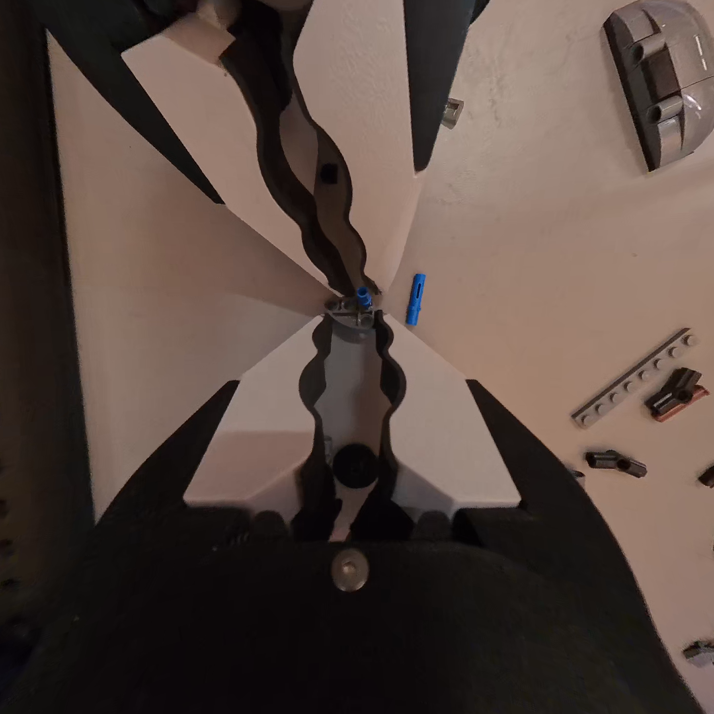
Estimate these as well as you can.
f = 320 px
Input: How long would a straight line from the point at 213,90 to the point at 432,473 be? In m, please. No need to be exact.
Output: 0.10
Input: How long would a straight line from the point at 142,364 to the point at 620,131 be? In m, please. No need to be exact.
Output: 0.25
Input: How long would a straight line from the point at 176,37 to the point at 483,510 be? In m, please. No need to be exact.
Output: 0.12
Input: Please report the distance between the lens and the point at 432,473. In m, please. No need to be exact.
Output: 0.07
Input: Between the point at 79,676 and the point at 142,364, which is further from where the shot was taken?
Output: point at 142,364
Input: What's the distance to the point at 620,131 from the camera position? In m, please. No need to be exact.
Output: 0.14
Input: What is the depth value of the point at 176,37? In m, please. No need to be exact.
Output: 0.07
